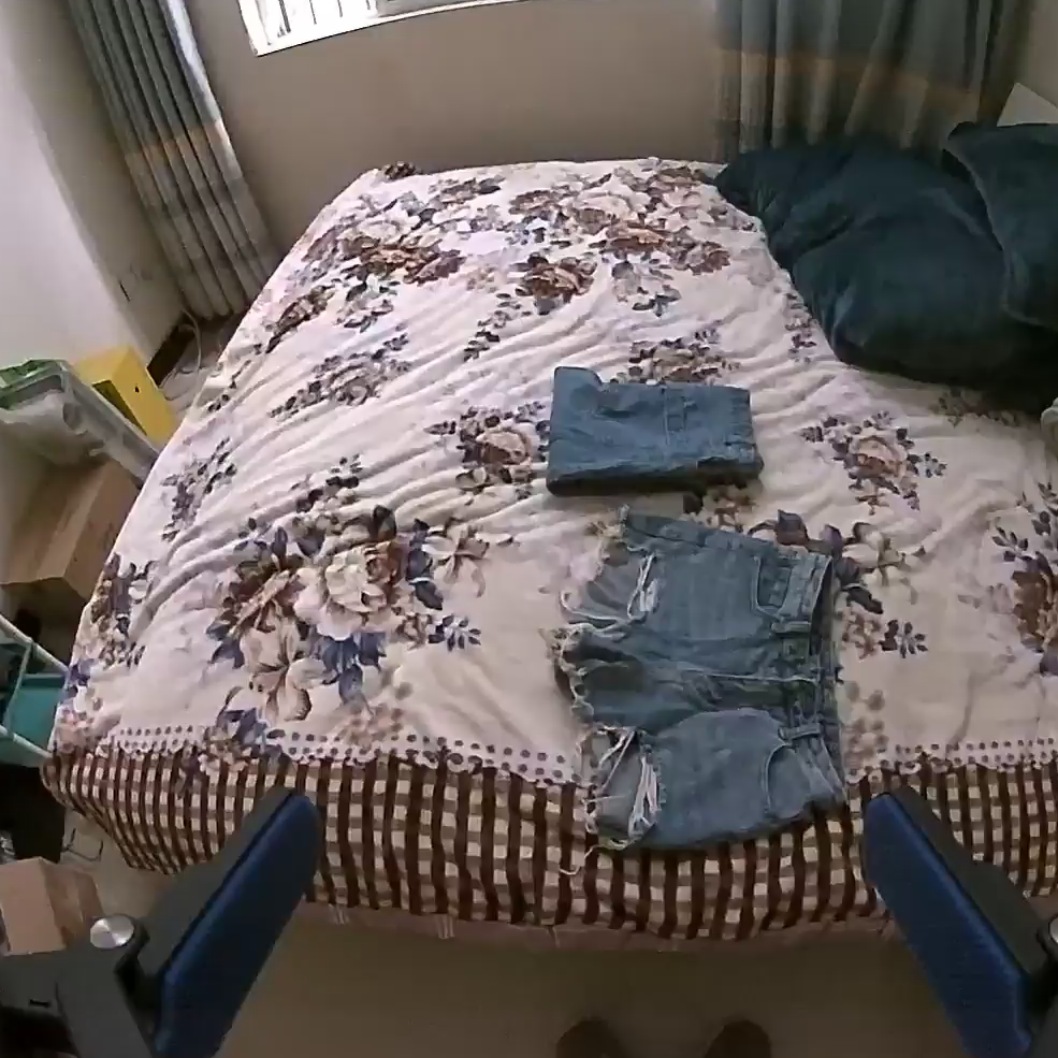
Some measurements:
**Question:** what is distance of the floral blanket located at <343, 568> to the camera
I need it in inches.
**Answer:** Close to 35.1in.

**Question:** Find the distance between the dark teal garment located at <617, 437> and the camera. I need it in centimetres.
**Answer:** That's 94.9cm.

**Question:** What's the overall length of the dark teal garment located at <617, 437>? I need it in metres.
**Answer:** Roughly 0.307m.

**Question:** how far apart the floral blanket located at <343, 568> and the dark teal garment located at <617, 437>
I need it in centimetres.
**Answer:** It's about 44.0cm.

